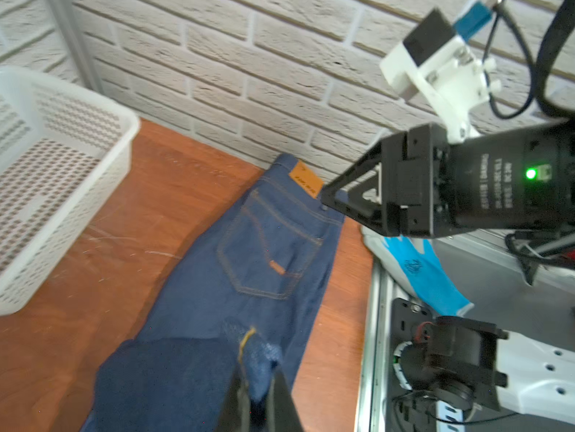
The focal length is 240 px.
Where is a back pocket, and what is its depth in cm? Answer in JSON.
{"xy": [268, 252], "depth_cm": 43.6}
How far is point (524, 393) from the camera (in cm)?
24.2
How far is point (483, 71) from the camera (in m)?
0.162
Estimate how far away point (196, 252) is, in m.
0.395
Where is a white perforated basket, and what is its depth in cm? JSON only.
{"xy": [22, 142], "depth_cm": 46.3}
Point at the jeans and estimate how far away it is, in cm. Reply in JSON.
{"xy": [250, 274], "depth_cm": 41.3}
